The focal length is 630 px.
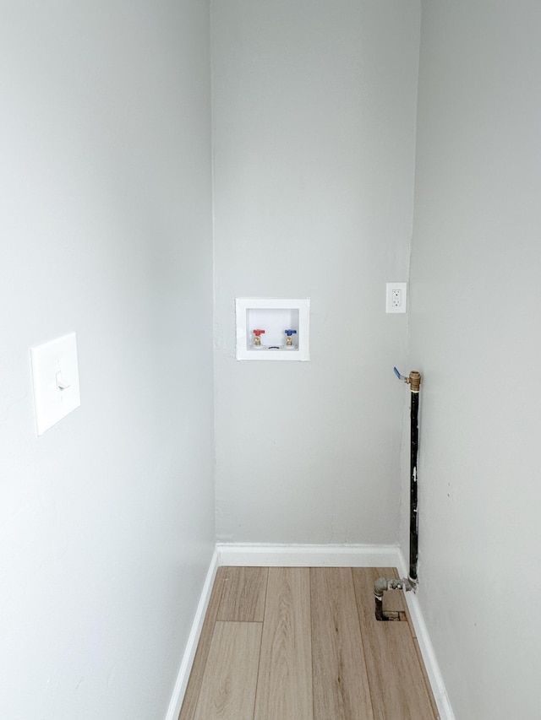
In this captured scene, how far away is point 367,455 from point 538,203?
146 cm

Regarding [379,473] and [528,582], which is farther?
[379,473]

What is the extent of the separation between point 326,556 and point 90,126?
6.51 ft

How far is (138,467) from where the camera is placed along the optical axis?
138 cm

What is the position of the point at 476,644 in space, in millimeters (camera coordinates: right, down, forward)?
(495, 685, 1526)

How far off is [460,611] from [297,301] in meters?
1.17

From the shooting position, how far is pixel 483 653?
4.82 ft

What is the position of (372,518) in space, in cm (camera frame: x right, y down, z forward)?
(40, 63, 252)

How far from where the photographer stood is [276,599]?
7.72 ft

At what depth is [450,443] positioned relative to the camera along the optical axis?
176 cm

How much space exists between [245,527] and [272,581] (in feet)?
0.78

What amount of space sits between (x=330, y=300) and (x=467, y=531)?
1.02 m

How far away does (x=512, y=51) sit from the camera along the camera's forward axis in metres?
1.28

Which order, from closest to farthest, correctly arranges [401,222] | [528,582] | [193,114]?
[528,582] → [193,114] → [401,222]

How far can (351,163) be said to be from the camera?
2.24 metres

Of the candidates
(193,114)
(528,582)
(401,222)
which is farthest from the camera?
(401,222)

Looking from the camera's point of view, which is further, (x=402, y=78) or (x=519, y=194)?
(x=402, y=78)

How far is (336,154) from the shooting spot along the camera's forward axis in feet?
7.34

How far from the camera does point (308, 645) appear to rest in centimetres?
211

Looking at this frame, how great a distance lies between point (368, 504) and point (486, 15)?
1727 millimetres

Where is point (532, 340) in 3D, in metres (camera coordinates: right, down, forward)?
(0.49, -0.04, 1.19)

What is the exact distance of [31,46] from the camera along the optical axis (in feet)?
2.72

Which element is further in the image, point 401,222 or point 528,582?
point 401,222
